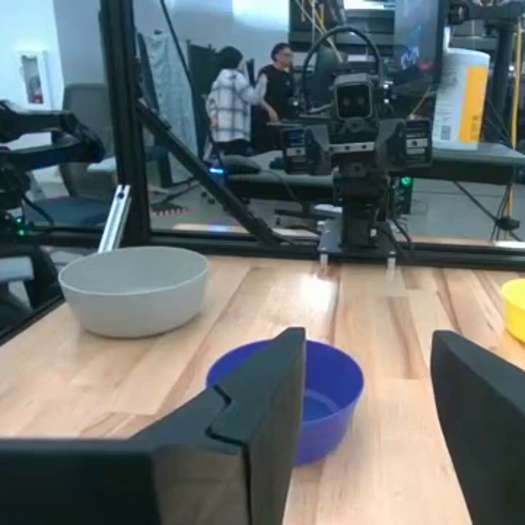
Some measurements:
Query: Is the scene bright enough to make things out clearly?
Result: Yes, the tabletop is well lit and its objects are easy to make out.
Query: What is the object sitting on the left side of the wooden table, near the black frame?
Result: A large pale grey bowl.
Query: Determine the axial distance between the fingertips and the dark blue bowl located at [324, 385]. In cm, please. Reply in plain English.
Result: 24.7 centimetres in the pointing direction.
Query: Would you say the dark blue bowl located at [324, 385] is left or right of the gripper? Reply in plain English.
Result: I'm going with left.
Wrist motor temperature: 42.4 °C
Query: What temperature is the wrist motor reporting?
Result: The wrist motor is reporting 42.4 °C.
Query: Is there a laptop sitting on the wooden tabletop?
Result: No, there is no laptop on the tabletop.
